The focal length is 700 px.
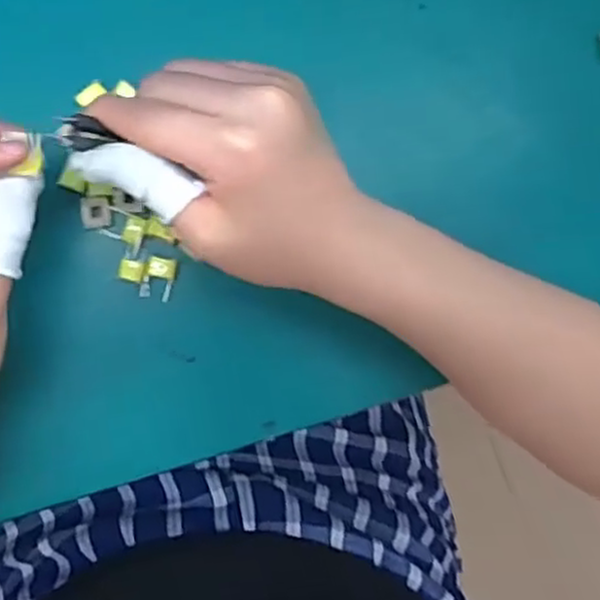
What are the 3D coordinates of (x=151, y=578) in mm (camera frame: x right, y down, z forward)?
(-92, 159, 448)

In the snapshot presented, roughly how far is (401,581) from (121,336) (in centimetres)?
23.8

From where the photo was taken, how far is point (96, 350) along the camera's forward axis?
14.58 inches

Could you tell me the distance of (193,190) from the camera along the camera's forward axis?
10.74 inches

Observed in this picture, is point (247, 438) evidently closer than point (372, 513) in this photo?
Yes

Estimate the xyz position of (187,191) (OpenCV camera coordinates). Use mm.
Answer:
(-45, -43, 273)

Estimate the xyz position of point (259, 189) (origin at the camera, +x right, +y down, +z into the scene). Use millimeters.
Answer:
(-15, -41, 259)

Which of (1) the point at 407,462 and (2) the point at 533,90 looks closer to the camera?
(1) the point at 407,462

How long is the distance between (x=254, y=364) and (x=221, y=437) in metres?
0.042

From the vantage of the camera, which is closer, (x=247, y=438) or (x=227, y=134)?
(x=227, y=134)

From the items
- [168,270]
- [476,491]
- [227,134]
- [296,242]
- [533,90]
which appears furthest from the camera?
[476,491]

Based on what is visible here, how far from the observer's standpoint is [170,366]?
373mm

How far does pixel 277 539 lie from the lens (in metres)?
0.458

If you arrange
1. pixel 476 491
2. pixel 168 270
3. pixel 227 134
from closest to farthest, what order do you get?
pixel 227 134 → pixel 168 270 → pixel 476 491

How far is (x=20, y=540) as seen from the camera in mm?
484

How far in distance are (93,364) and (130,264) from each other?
5.9cm

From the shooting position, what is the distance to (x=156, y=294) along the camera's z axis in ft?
1.191

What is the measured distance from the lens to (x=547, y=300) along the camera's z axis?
1.178ft

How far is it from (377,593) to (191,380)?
187 mm

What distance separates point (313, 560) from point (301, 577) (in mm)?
11

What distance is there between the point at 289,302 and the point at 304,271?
71 mm

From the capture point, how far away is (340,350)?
1.211ft

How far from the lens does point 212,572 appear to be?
1.483ft
